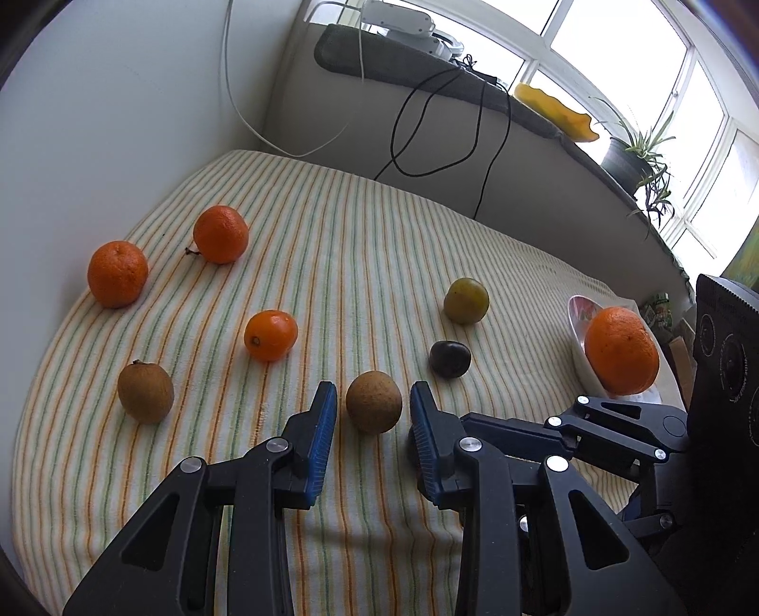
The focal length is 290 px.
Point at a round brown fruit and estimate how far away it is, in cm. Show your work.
Location: (374, 403)
Opposite edges: (349, 415), (399, 390)
Size in the image = sqrt((399 - 349)^2 + (415 - 390)^2) = 56 px
True size: about 2.4 cm
Distance from the camera = focal length * true size / size in the image = 290 * 2.4 / 56 = 12.4 cm
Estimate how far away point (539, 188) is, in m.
0.449
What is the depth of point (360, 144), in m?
0.394
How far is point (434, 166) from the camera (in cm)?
42.2
